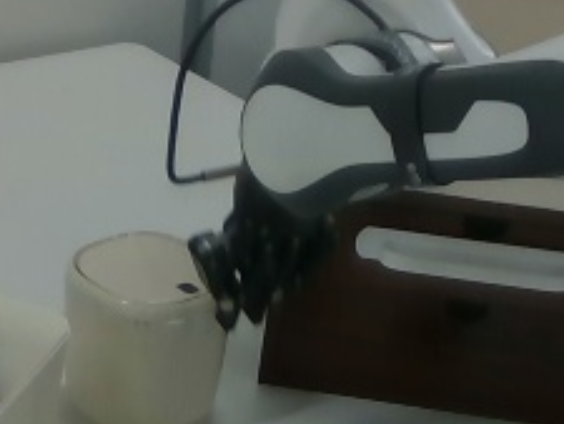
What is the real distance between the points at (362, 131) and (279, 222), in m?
0.24
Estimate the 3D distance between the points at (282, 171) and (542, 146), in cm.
18.0
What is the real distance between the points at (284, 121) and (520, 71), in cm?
16.1
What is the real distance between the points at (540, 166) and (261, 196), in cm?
32.9
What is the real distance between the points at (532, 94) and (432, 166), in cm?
7.7
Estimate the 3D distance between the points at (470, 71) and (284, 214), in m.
0.30
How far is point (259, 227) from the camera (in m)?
1.14
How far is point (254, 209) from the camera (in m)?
1.11
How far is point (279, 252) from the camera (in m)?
1.17
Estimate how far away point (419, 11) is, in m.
0.95
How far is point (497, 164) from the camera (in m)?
0.81
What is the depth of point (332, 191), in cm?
91.0
